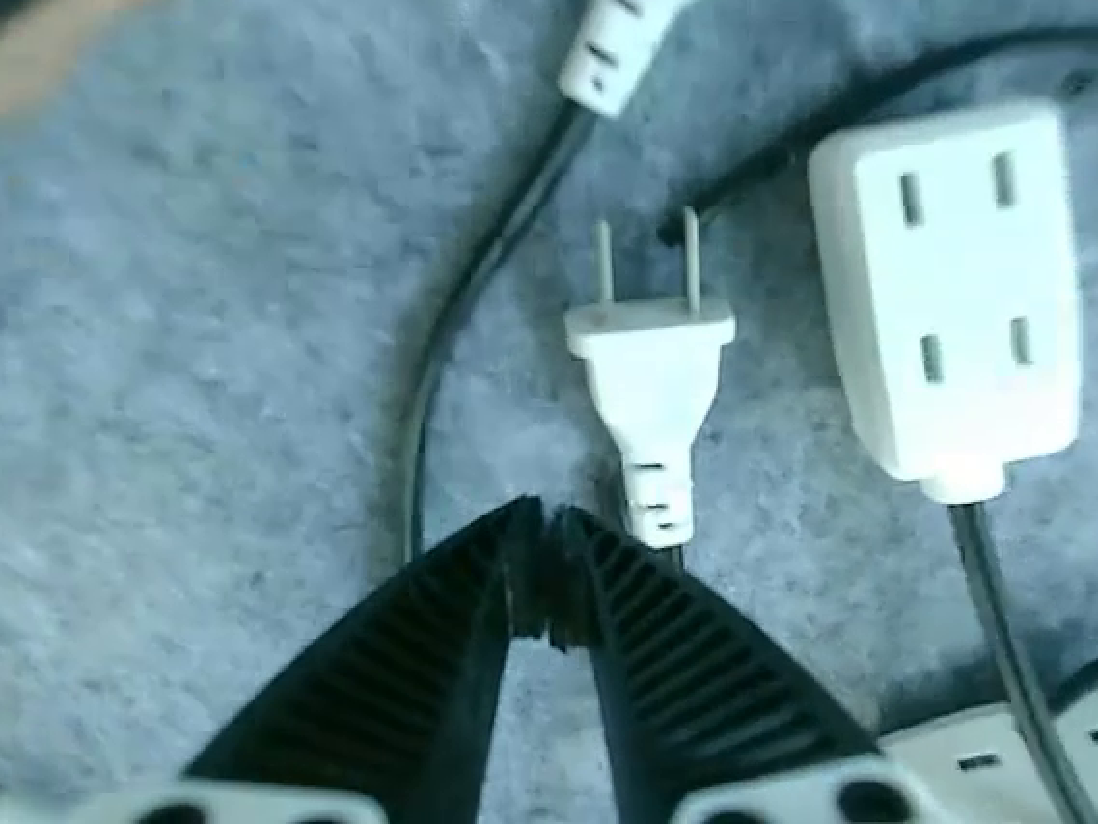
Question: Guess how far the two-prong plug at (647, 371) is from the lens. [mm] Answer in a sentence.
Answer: The estimated depth of the two-prong plug at (647, 371) from the camera is 126 mm.

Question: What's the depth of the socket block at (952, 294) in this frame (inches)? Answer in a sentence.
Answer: Relative to the camera, the socket block at (952, 294) sits at a depth of 4.5 in.

